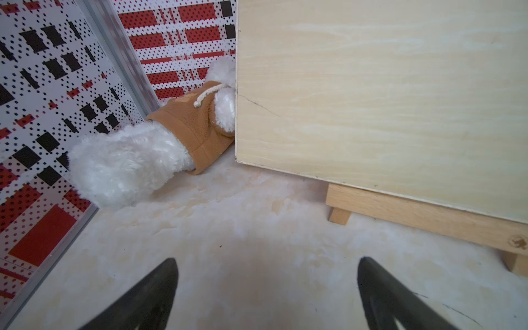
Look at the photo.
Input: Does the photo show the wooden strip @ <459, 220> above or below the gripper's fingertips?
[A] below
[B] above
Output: B
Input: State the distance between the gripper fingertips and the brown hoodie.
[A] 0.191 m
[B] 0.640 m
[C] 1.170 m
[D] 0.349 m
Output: A
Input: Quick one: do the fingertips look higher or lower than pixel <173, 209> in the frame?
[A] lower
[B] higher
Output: A
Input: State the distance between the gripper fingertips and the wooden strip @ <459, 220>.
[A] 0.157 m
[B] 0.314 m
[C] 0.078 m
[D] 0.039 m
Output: A
